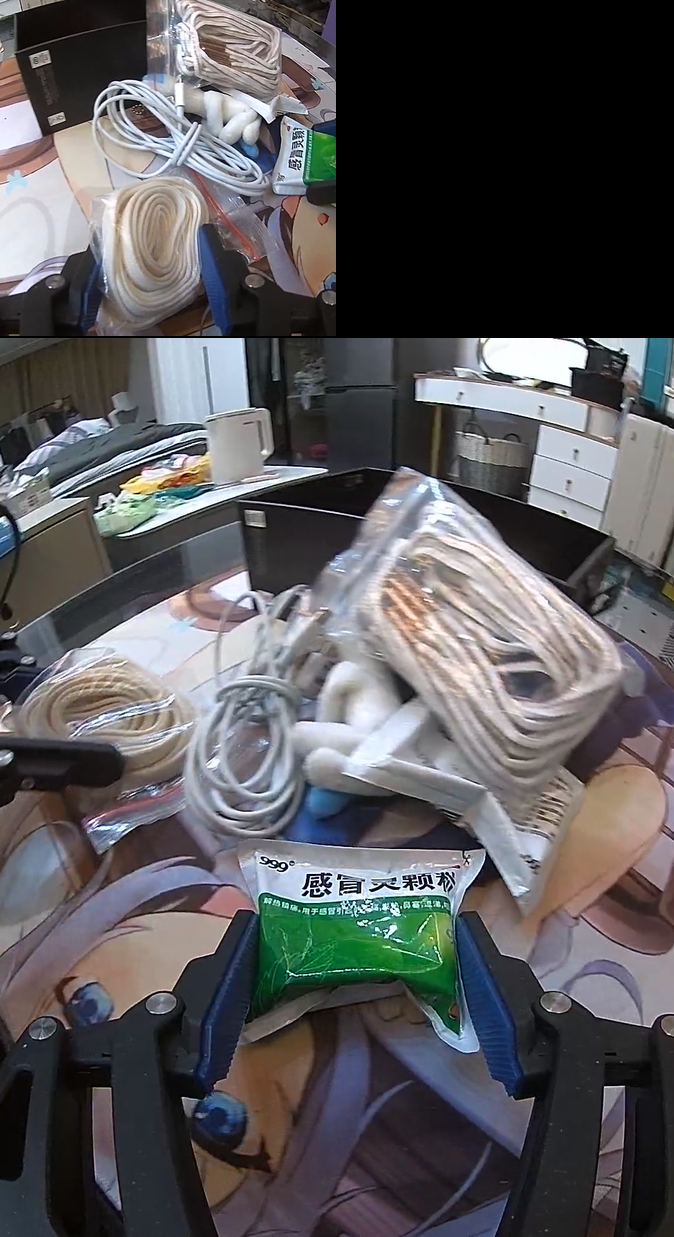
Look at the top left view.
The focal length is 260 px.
[request] How far away does the white plush toy @ x=226, y=119 sit from the point where this was shot? I need it in cm.
[reply] It's about 17.4 cm away.
[request] Please compare the open black box @ x=81, y=60 and the point at x=108, y=285 and say which is nearer to the camera.
[reply] The point at x=108, y=285, I think.
[request] The point at x=105, y=95 or the point at x=102, y=292, which one's closer?
[reply] Closer: the point at x=102, y=292
[request] What's the camera's distance to the point at x=145, y=151? I need it in cm.
[reply] 18.0 cm or so.
[request] Compared with the point at x=323, y=119, is the point at x=269, y=220 farther from the camera?
[reply] No.
[request] How far away does the point at x=299, y=296 sit from the point where this was shot? I need it in cm.
[reply] The depth is 7.1 cm.
[request] Measure how far the point at x=145, y=151 and the open black box @ x=81, y=60 are from each other. I need it in cm.
[reply] ~7.7 cm
[request] Not the pixel distance, the real one: how far is the point at x=108, y=285 from the white plush toy @ x=226, y=119? I need it in cm.
[reply] approx 13.0 cm
